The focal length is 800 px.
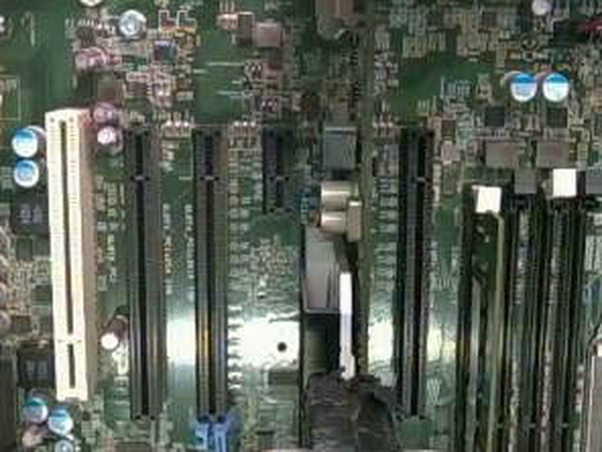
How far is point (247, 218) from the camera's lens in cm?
24.3

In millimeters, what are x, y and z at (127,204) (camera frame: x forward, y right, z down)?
(238, -51, -7)

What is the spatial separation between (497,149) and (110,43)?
0.12 meters

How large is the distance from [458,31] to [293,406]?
0.13m

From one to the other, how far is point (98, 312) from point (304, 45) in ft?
0.34

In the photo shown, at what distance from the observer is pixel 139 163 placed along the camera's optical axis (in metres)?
0.23

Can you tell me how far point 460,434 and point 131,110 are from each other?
0.467 ft

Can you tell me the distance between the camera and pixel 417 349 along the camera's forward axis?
25.0 cm

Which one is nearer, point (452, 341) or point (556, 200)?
point (556, 200)

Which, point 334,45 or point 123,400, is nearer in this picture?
point 334,45

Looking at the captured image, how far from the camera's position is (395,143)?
9.36 inches

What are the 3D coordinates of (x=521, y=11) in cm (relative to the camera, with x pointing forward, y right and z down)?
(22.9, 6.5, -6.3)

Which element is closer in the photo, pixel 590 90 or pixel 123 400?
pixel 590 90

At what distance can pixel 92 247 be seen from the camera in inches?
9.55

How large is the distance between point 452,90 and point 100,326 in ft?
0.42

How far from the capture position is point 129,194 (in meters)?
0.24

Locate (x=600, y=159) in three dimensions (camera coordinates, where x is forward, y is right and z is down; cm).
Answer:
(24.0, 9.1, -2.0)

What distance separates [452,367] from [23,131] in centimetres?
14.7

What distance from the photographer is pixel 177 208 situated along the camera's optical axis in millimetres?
242

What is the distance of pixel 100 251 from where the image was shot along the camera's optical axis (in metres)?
0.25

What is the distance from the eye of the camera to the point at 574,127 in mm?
238
